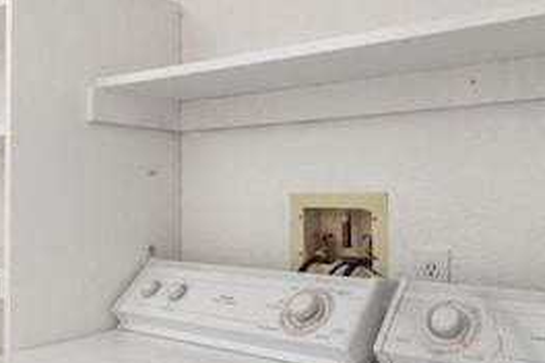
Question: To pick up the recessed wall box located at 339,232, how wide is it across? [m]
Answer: Just about 0.208 metres.

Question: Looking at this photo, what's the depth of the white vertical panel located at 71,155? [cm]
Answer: 141.6 centimetres, roughly.

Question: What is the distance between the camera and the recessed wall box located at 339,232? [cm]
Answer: It's 147.5 centimetres away.

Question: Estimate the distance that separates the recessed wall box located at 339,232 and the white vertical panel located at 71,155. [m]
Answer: Around 0.578 metres, point to point.

